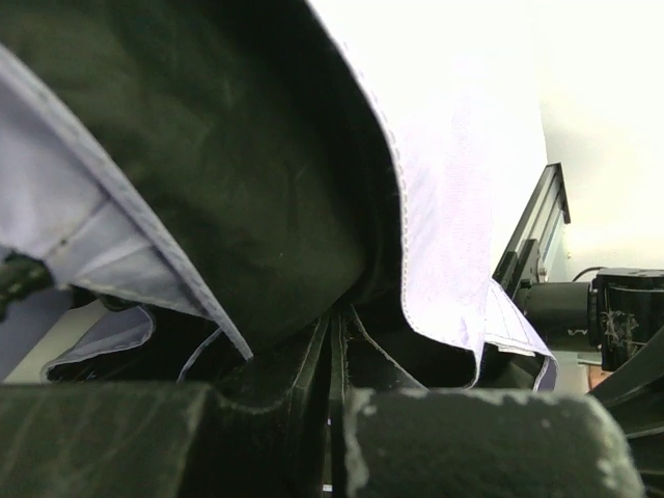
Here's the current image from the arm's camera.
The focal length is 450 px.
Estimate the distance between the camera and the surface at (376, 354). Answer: ~9.3 centimetres
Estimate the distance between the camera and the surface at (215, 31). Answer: ~6.8 centimetres
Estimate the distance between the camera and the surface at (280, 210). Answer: ~8.3 centimetres
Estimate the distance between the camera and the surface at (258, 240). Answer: ~7.9 centimetres
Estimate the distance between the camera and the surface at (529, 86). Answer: ~52.8 centimetres
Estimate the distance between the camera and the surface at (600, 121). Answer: ~57.7 centimetres
